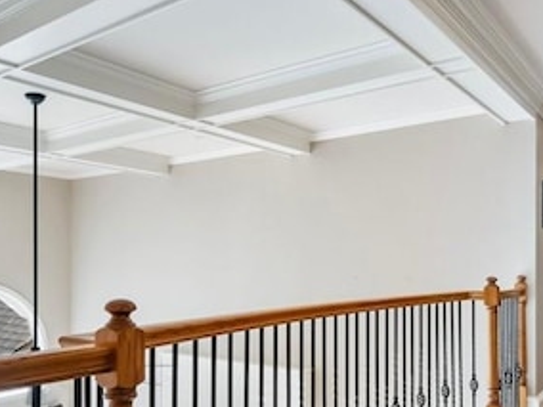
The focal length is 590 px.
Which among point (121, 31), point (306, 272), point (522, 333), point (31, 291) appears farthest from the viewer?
point (31, 291)

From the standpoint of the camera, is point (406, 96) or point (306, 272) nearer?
point (406, 96)

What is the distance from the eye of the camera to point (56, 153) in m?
5.20

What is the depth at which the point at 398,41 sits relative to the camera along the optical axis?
2.85 metres

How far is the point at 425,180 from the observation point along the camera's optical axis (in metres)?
4.83

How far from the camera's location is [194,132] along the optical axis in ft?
16.2

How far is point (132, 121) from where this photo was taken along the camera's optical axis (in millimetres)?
4729

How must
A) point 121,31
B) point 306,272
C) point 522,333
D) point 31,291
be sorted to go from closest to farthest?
point 121,31 < point 522,333 < point 306,272 < point 31,291

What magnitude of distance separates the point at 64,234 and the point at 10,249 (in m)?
0.83

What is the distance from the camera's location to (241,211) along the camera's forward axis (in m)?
5.89

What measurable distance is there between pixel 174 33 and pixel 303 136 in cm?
230

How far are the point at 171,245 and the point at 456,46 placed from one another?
4.18 meters

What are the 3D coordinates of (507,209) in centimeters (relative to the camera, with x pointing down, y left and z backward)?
(7, -171, -444)

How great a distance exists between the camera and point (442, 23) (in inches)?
106

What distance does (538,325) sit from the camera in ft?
14.3

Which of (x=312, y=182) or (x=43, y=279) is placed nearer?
(x=312, y=182)

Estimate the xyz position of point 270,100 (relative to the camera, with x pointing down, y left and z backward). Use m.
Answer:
(-0.64, 0.02, -3.85)

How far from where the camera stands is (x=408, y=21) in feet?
8.62

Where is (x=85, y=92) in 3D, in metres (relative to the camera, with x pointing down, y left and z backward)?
(-0.64, 1.11, -3.50)

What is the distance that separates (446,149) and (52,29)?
3180 millimetres

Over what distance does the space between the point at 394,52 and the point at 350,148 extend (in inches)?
74.1

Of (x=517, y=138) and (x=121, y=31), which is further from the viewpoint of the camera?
(x=517, y=138)

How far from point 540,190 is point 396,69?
180 centimetres
